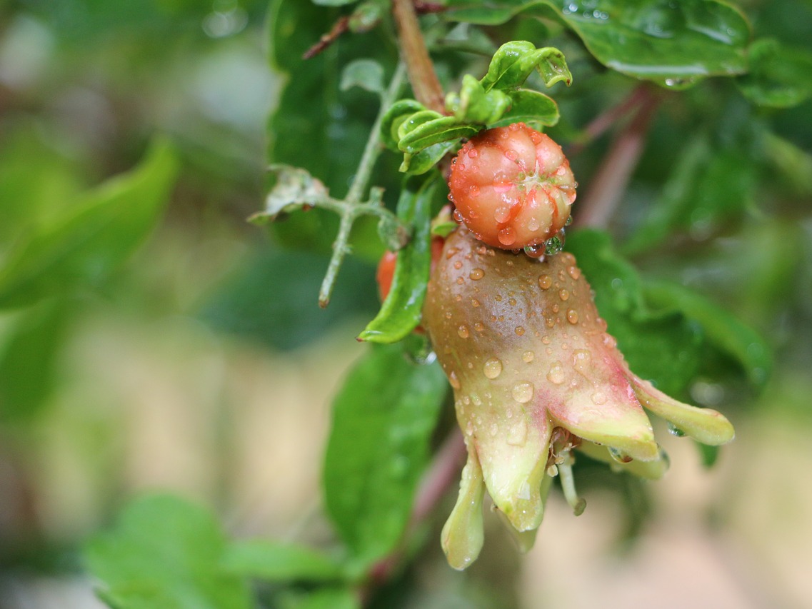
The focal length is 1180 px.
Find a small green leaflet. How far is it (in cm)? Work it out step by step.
Position in the image: (378, 449)
Opposite edges: (356, 568), (398, 345)
Apparent size = √((398 - 356)² + (568 - 345)²) = 227 px
Real size ≈ 3.4 cm
Depth = focal length · real size / apparent size = 1180 · 3.4 / 227 = 17.7 cm
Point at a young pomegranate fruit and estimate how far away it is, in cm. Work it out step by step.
Position in the image: (535, 387)
Opposite edges: (462, 228), (583, 507)
Apparent size = √((583 - 462)² + (507 - 228)²) = 304 px
Real size ≈ 3.5 cm
Depth = focal length · real size / apparent size = 1180 · 3.5 / 304 = 13.6 cm
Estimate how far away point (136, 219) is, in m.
0.204
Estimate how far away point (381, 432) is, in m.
0.177
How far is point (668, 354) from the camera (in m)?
0.161
